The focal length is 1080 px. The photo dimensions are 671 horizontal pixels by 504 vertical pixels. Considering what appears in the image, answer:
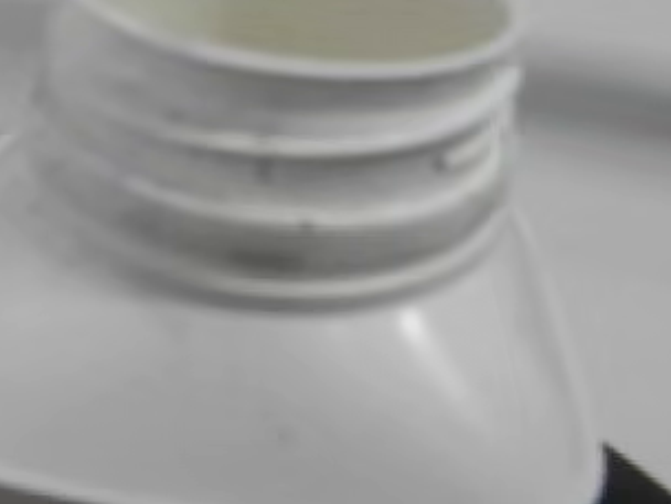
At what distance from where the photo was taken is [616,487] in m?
0.109

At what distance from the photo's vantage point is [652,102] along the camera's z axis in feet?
1.395

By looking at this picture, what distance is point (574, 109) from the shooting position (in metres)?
0.407

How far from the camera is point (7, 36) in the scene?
14.52 inches

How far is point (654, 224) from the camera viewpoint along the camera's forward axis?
34.2 centimetres

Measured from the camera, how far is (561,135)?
0.384 m

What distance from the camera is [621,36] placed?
482 millimetres

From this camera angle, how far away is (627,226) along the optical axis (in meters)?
0.338

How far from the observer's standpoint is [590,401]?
25.9cm
